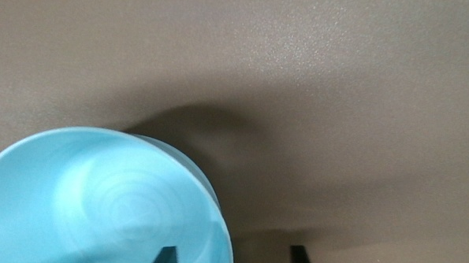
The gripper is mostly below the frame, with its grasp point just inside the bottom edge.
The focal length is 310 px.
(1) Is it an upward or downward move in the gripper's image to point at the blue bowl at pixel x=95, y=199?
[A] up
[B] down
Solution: A
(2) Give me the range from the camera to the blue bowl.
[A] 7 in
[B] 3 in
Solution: A
